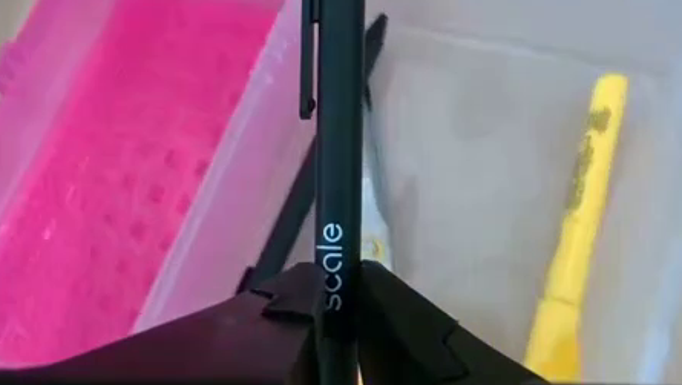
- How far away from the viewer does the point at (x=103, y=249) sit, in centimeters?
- approx. 20.7 cm
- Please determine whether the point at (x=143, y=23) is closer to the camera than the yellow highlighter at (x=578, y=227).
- nope
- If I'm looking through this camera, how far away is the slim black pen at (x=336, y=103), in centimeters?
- approx. 10.7 cm
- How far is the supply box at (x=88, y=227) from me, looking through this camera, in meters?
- approx. 0.213 m
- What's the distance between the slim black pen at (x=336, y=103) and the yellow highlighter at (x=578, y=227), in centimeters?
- approx. 9.0 cm
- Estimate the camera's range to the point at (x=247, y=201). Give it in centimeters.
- approx. 17.3 cm
